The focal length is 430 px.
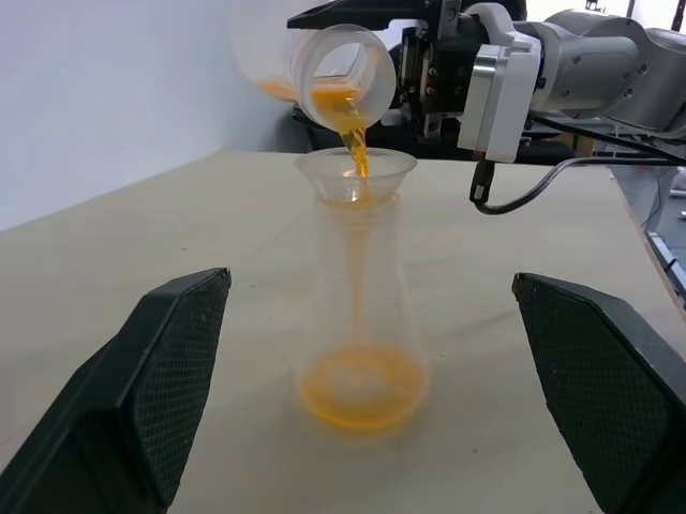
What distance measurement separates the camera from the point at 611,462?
6.7 centimetres

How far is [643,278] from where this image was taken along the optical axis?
39.9 cm

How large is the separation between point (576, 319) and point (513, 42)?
0.579 ft

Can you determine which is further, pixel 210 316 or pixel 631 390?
pixel 210 316

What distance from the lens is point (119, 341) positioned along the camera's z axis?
65 mm

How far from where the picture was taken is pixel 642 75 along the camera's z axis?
0.833 ft

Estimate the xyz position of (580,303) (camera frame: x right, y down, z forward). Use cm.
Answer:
(4.3, 0.8, 7.6)

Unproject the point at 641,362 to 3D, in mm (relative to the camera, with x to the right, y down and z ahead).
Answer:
(45, 16, 62)

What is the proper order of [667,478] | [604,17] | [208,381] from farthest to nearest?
[604,17], [208,381], [667,478]

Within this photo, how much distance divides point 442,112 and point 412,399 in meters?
0.173

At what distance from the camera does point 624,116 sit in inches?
10.51

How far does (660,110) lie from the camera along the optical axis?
25.8 cm

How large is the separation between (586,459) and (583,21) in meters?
0.271

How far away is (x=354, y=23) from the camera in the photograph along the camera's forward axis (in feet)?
0.675

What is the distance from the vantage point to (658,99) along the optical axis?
25.6cm

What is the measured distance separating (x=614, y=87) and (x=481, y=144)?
4.48 inches

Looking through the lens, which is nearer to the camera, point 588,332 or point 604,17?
point 588,332

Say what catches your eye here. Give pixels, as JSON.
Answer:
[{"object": "clear funnel", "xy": [353, 178]}, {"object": "clear bottle", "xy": [362, 311]}, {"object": "thin stream", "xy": [354, 138]}]
